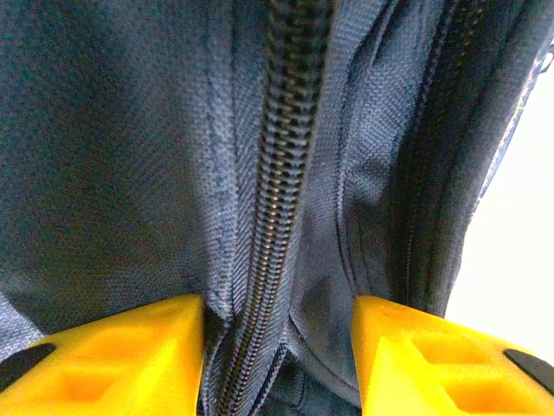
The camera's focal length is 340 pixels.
1. As seen in this image, should the gripper go down or up to get clear of the backpack located at (x=187, y=125)?
down
2. In the photo, does the backpack located at (x=187, y=125) lie right or left of the zipper located at (x=278, y=184)?
left
